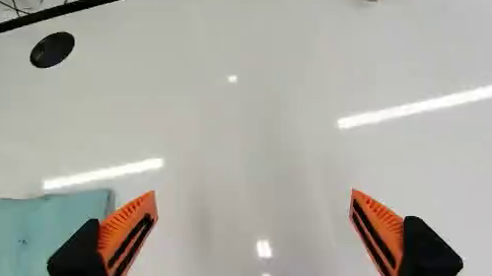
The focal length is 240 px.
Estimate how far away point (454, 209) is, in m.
0.257
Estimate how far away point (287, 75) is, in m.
0.356
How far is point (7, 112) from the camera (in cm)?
38.7
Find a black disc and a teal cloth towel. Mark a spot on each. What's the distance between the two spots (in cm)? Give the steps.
Black disc: pixel (54, 48), depth ~ 43.9 cm
Teal cloth towel: pixel (27, 229), depth ~ 27.3 cm
Difference across the image ~ 29.2 cm
Depth difference = 43.9 - 27.3 = 16.6 cm
Straight-line distance = sqrt(difference across the image**2 + depth difference**2) = sqrt(29.2**2 + 16.6**2) = 33.6 cm
